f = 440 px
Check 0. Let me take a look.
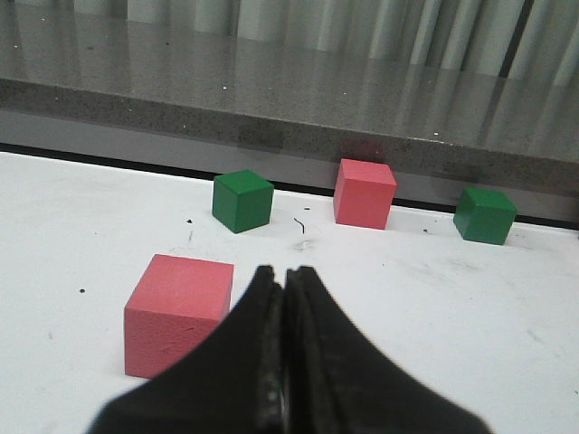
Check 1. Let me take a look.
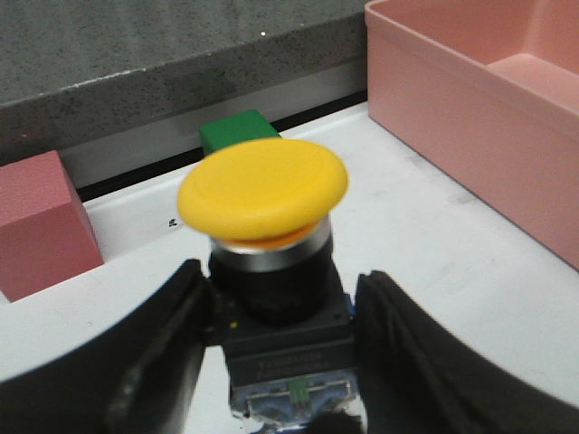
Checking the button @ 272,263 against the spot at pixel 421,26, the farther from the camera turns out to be the spot at pixel 421,26.
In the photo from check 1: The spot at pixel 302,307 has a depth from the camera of 11 centimeters.
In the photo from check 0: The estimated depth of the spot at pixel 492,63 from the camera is 113 centimeters.
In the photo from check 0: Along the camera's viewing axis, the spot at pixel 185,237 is 46 centimeters out.
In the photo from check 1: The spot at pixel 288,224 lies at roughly 9 centimeters from the camera.
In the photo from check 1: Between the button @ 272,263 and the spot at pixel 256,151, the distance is 3 centimeters.
